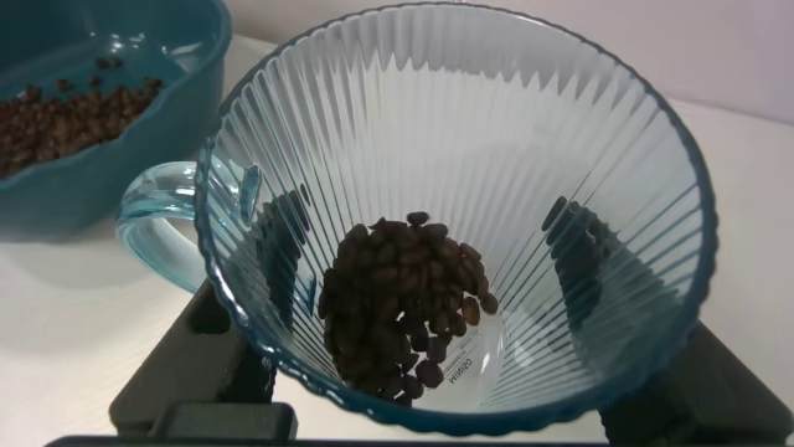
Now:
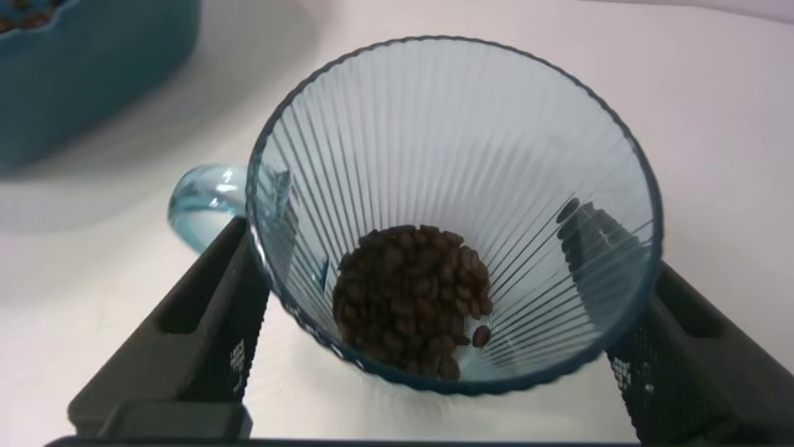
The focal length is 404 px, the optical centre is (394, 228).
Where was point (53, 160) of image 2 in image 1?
[100, 224]
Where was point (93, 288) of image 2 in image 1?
[138, 333]
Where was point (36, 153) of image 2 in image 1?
[88, 220]
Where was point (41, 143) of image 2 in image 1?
[93, 213]
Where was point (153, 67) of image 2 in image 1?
[182, 147]
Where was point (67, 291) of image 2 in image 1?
[117, 336]
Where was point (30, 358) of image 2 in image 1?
[90, 391]
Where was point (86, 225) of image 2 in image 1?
[129, 280]
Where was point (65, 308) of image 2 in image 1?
[116, 350]
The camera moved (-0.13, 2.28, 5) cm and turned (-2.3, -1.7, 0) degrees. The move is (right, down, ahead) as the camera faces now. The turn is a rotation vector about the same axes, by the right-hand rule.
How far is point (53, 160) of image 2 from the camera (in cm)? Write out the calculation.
In image 1: (100, 224)
Lens distortion: small
Corrected for the turn = (100, 224) rotated by (2.3, 1.7, 0) degrees = (118, 208)
Disparity in x = 118 - 53 = 65 px
Pixels from centre = 118 - 394 = -276 px
Depth = (focal length · move right - pixels from centre · move ahead) / disparity = (404 · (-0.13) - (-276) · 5) / 65 = (-52.52 - (-1380)) / 65 = 1327.48 / 65 = 20.4 cm
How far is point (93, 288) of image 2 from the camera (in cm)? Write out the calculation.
In image 1: (138, 333)
Lens distortion: small
Corrected for the turn = (138, 333) rotated by (2.3, 1.7, 0) degrees = (157, 314)
Disparity in x = 157 - 93 = 64 px
Pixels from centre = 157 - 394 = -237 px
Depth = (focal length · move right - pixels from centre · move ahead) / disparity = (404 · (-0.13) - (-237) · 5) / 64 = (-52.52 - (-1185)) / 64 = 1132.48 / 64 = 17.7 cm
